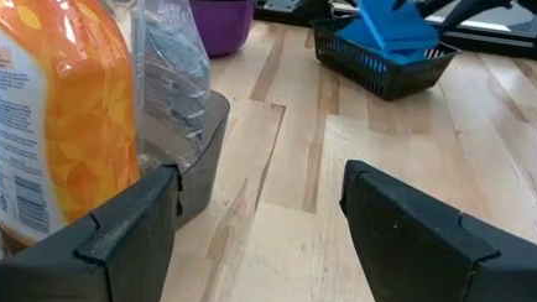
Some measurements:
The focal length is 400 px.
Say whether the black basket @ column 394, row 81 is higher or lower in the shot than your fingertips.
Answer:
higher
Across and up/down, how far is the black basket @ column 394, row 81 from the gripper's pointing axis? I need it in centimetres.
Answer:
17.2 centimeters right; 6.8 centimeters down
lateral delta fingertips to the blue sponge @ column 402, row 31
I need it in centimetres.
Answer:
19.5 centimeters right
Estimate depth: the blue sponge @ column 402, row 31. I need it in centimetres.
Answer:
around 47.5 centimeters
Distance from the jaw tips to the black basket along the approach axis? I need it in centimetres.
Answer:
around 33.2 centimeters
